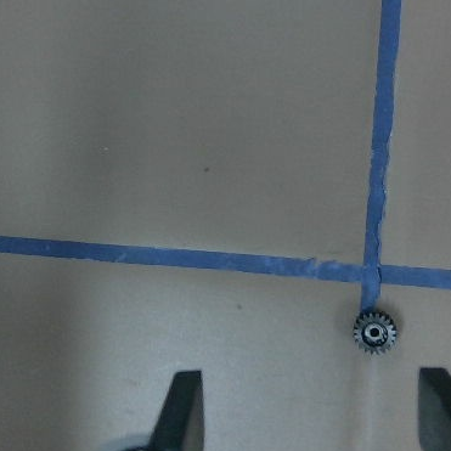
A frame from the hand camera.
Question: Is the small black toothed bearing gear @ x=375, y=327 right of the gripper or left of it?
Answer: Right.

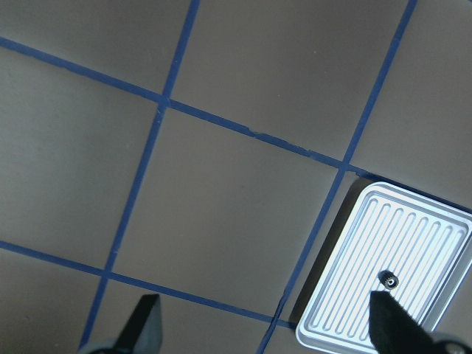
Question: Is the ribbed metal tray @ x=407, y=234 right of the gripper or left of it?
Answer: Right.

